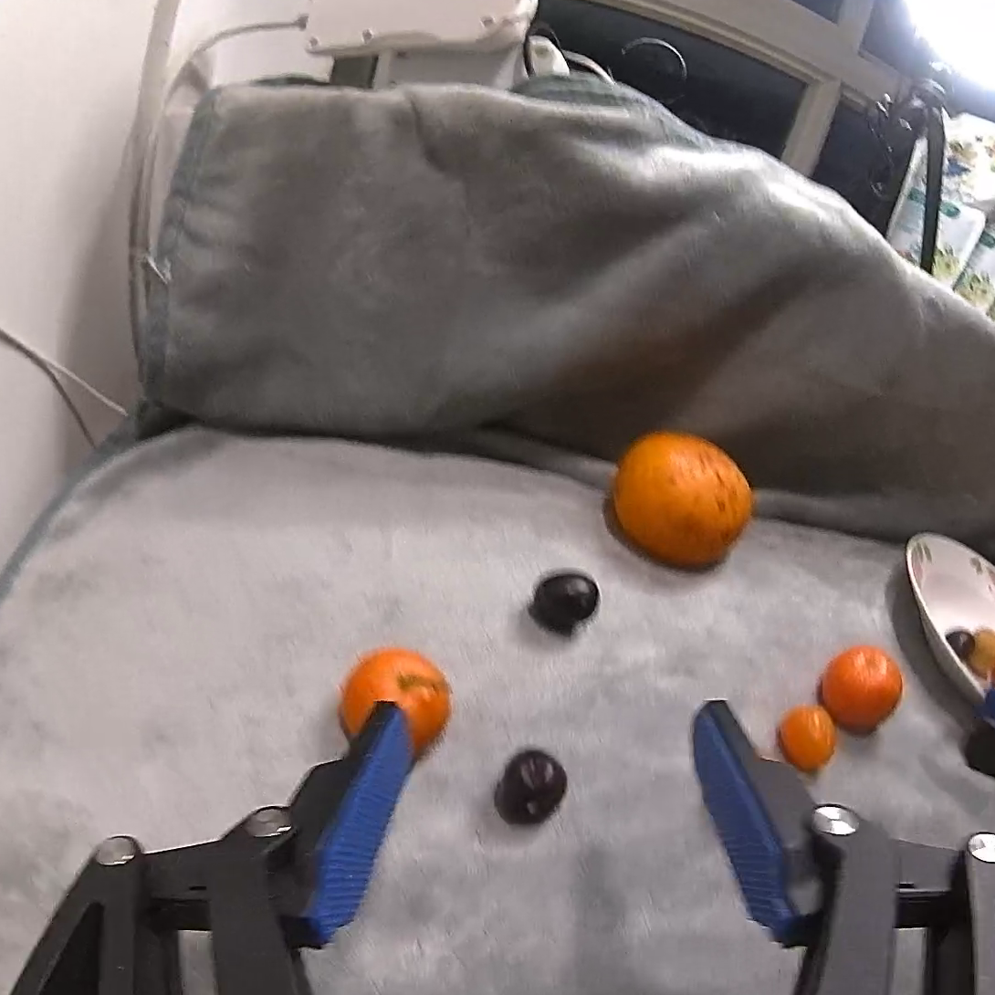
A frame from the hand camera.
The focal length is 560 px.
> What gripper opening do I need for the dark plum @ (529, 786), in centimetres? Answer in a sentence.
A grasp on the dark plum @ (529, 786) requires a jaw opening of about 2.1 cm.
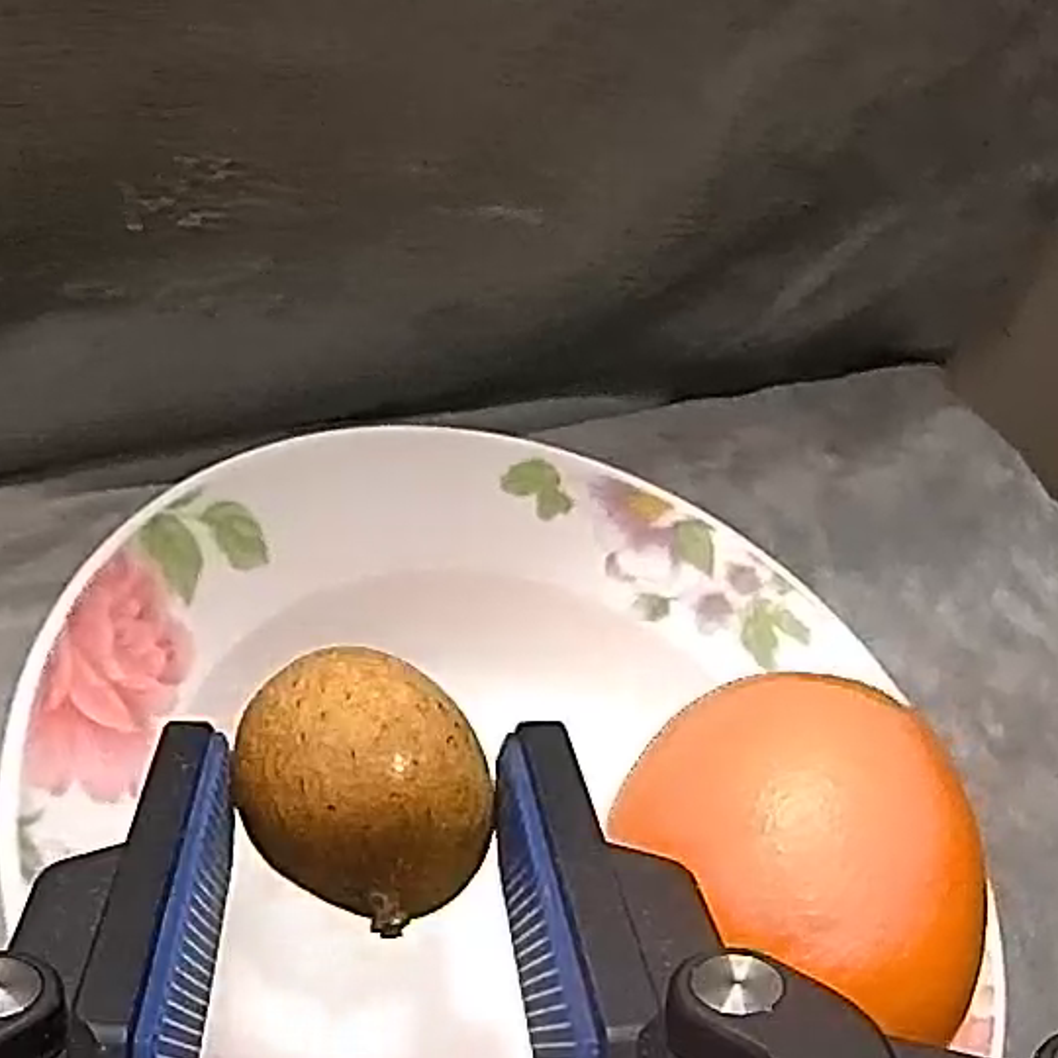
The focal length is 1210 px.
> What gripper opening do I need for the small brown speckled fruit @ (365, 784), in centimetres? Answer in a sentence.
A grasp on the small brown speckled fruit @ (365, 784) requires a jaw opening of about 2.9 cm.
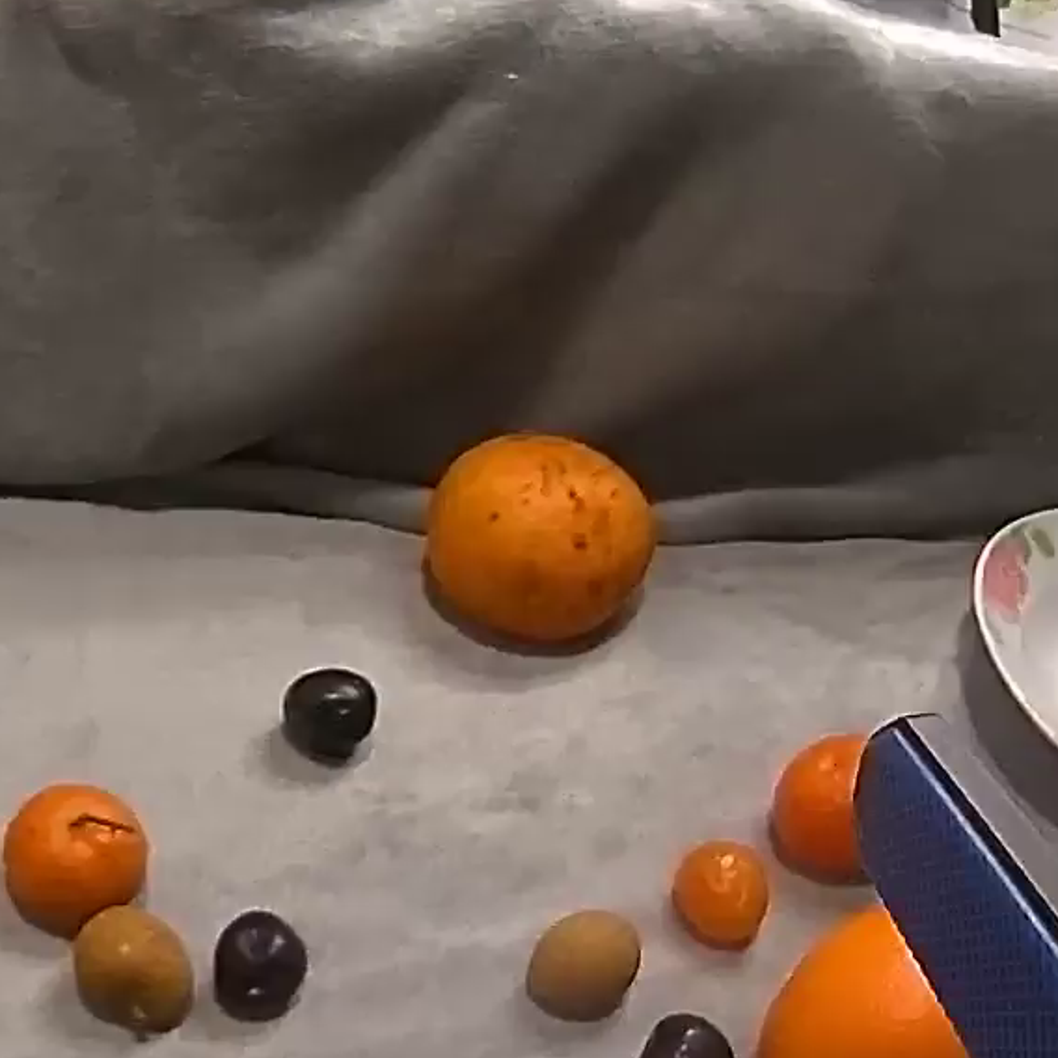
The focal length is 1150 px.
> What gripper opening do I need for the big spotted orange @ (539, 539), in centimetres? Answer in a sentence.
A grasp on the big spotted orange @ (539, 539) requires a jaw opening of about 7.4 cm.
